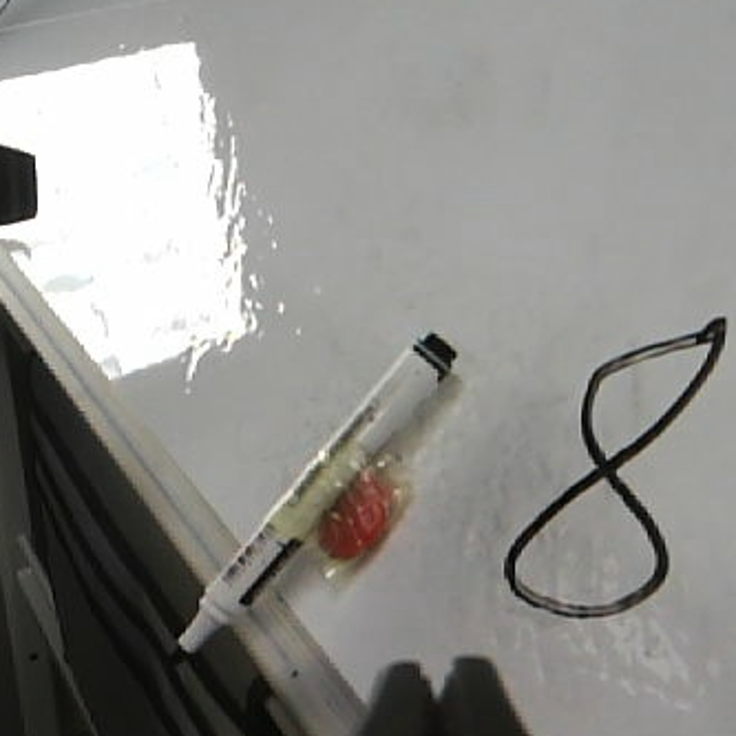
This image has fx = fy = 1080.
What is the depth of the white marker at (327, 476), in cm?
35.4
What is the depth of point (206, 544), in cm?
41.0
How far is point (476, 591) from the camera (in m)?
0.323
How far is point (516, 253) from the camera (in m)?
0.373
